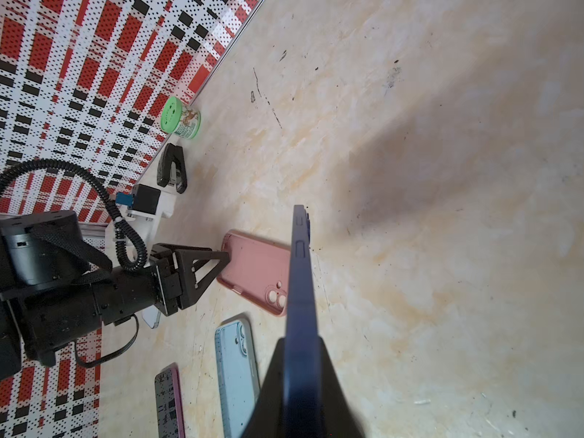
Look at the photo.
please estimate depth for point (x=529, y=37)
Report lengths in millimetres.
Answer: It's roughly 181 millimetres from the lens.
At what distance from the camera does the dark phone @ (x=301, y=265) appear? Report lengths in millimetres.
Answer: The camera is 89 millimetres from the dark phone @ (x=301, y=265).
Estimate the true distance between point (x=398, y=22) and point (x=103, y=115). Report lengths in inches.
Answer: Somewhere around 25.2 inches.
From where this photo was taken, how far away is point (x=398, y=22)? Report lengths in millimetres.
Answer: Its depth is about 252 millimetres.
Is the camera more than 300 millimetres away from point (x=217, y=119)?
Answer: yes
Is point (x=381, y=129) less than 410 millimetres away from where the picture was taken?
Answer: yes
